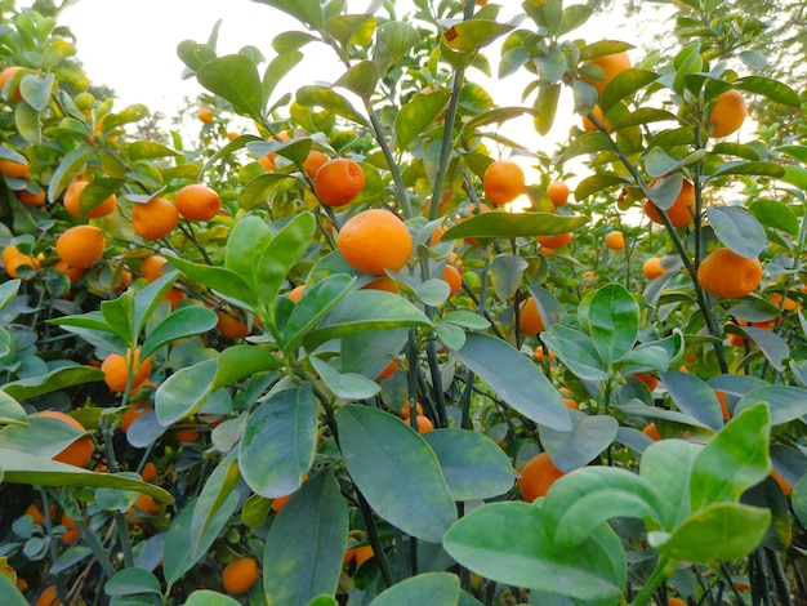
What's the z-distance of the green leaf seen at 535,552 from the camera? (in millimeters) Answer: That's 295 millimeters.
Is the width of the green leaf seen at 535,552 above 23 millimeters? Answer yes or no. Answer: yes
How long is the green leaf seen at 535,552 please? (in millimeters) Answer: Best guess, 75 millimeters.
